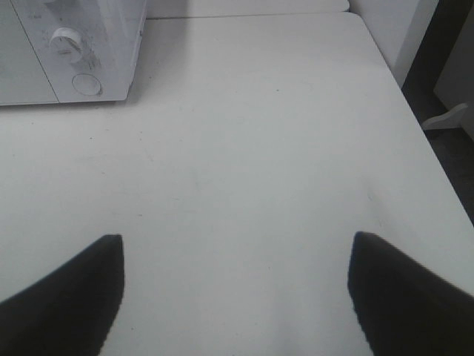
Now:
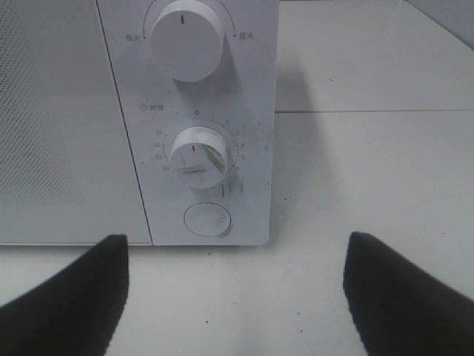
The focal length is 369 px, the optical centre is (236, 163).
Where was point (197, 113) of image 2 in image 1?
[61, 19]
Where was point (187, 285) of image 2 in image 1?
[81, 124]
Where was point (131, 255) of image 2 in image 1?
[48, 110]
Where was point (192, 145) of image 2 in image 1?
[59, 37]
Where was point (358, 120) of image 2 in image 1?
[217, 23]
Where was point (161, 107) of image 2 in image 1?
[40, 17]
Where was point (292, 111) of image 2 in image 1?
[172, 17]
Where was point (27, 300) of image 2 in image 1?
on the gripper
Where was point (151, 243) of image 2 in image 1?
[58, 101]
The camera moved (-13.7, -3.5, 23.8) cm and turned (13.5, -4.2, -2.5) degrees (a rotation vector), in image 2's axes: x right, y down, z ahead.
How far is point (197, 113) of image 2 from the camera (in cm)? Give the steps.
Same point in image 1: (61, 19)
Lens distortion: small
With the camera's turn undone = (61, 19) rotated by (-13.5, 4.2, 2.5) degrees = (107, 109)
Shift in x = 107 - 197 = -90 px
Pixels from centre = 107 - 236 = -129 px
Depth = (focal length * move right - pixels from centre * move ahead) / shift = (369 * (-13.7) - (-129) * 23.8) / (-90) = (-5055.3 - (-3070.2)) / (-90) = -1985.1 / (-90) = 22.1 cm
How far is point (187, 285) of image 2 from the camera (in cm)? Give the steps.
Same point in image 1: (81, 124)
Lens distortion: small
With the camera's turn undone = (81, 124) rotated by (-13.5, 4.2, 2.5) degrees = (112, 205)
Shift in y = 205 - 285 = -80 px
Pixels from centre = 205 - 163 = 42 px
Depth = (focal length * move down - pixels from centre * move ahead) / shift = (369 * (-3.5) - 42 * 23.8) / (-80) = (-1291.5 - 999.6) / (-80) = -2291.1 / (-80) = 28.6 cm
